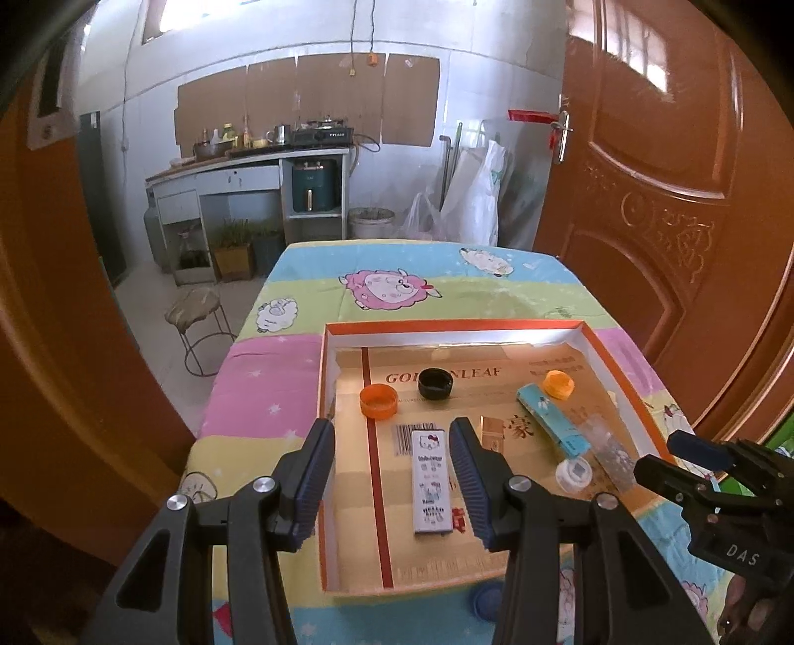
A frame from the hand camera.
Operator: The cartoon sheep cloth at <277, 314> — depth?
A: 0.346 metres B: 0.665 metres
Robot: A
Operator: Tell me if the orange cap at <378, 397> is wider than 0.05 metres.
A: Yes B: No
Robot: B
